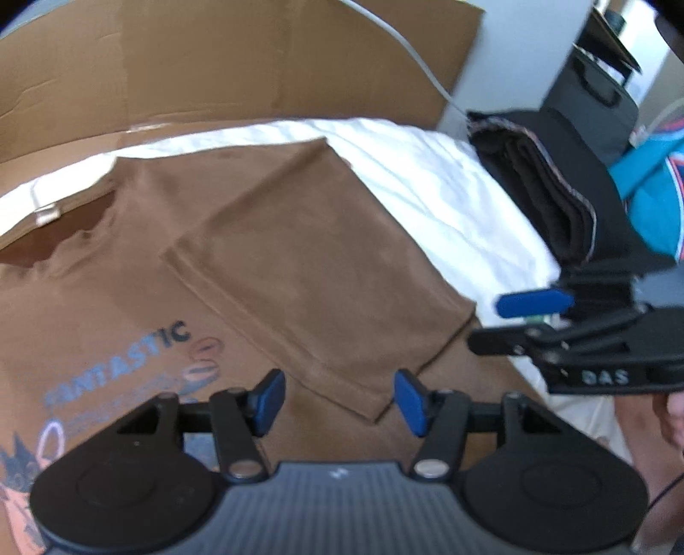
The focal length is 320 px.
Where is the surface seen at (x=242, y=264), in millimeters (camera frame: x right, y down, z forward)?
(-67, -22, 213)

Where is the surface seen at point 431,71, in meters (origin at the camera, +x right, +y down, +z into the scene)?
(0.117, -0.287, 0.315)

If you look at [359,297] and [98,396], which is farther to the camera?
[359,297]

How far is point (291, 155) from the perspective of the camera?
28.2 cm

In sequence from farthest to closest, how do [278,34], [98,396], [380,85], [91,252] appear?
[380,85] → [278,34] → [91,252] → [98,396]

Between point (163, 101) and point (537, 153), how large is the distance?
43.8 centimetres

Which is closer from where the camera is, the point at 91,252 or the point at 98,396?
the point at 98,396

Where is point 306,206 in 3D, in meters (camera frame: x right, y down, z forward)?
(-0.027, -0.075, 0.256)

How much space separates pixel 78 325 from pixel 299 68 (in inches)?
14.00

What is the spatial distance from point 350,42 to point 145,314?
0.354 metres

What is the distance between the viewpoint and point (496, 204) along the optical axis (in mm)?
323

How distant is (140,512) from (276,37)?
409 mm

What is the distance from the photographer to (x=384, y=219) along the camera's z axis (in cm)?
26.3

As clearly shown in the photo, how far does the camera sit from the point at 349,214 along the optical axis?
0.260m

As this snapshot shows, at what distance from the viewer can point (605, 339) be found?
11.2 cm

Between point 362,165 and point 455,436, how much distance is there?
29.5cm

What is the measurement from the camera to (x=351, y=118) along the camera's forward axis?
0.382 m

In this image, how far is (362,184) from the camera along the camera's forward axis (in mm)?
284

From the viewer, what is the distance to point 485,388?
19.2 cm

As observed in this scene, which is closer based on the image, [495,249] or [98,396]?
[98,396]

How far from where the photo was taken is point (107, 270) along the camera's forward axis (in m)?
0.184

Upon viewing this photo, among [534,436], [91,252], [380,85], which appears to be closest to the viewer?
[534,436]
